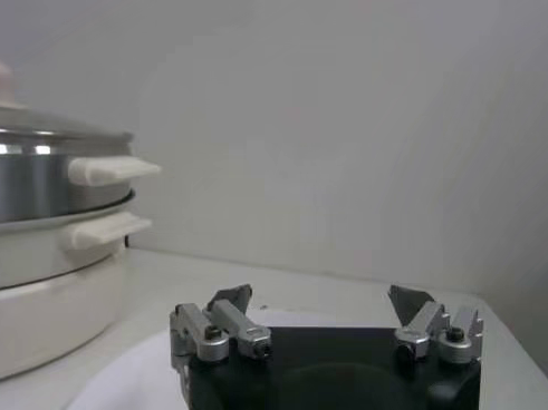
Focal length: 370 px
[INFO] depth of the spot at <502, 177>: 0.549 m
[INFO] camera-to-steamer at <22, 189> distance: 0.316 m
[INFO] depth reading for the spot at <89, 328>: 0.399 m
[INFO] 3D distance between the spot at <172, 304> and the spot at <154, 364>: 0.166 m
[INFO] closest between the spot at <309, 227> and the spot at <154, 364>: the spot at <154, 364>
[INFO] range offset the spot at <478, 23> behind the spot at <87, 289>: 0.132 m
